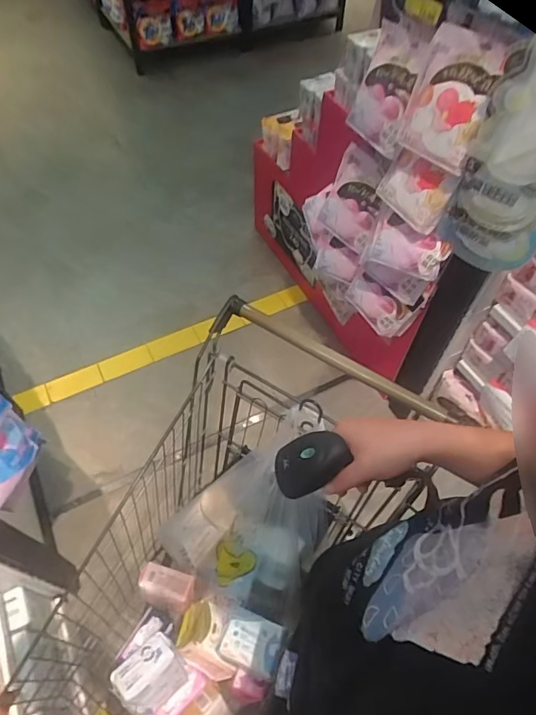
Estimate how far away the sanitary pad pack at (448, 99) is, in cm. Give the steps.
Endpoints: (476, 32), (424, 159)
Real size ≈ 28.8 cm
Size in pixels = √((476 - 424)² + (159 - 32)²) = 137 px
Focal length ≈ 470 px
Distance = focal length × real size / size in pixels = 470 × 28.8 / 137 = 98.8 cm
